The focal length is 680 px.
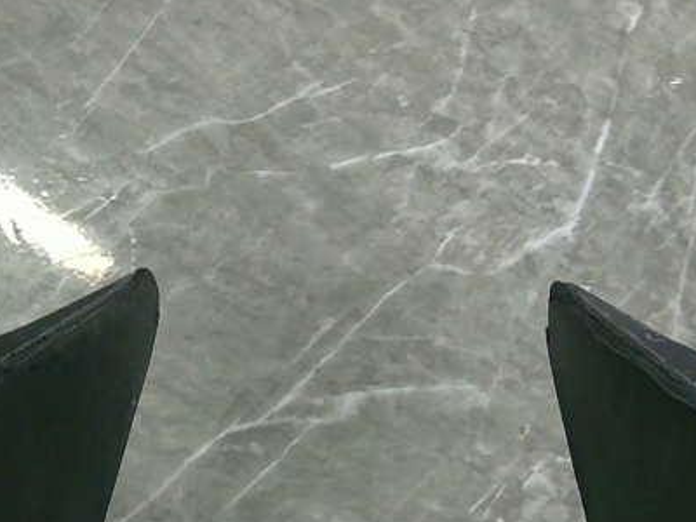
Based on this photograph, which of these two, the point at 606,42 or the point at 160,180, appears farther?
the point at 606,42

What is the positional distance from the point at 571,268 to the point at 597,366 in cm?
35.3

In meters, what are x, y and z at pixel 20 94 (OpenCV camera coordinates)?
(-0.154, -0.078, 0.320)

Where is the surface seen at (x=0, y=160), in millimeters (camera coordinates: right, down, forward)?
(-159, -46, 315)

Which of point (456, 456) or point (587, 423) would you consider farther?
point (456, 456)

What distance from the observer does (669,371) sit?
92 millimetres

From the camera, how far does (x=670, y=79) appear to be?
516 millimetres

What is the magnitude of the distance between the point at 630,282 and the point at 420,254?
17.3cm

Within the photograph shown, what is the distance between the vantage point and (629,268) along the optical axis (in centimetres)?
47.4

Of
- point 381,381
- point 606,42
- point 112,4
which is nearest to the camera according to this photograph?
point 112,4

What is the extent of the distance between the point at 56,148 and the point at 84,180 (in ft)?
0.063

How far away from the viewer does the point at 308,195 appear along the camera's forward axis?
37.7cm

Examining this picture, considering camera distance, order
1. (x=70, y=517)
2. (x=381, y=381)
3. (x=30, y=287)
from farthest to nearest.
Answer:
1. (x=381, y=381)
2. (x=30, y=287)
3. (x=70, y=517)

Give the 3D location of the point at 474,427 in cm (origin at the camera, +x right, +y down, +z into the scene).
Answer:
(7.5, 9.7, 40.5)

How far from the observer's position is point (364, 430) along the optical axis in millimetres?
376

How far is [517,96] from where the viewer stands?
17.62 inches

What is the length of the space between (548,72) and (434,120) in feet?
0.353

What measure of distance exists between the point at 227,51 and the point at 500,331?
0.757ft

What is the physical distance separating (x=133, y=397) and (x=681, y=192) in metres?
0.477

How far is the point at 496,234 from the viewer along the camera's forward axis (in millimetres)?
428

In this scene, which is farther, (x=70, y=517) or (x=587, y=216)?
(x=587, y=216)

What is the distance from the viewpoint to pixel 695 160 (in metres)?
0.517

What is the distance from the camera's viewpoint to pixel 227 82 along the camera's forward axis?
0.363 m
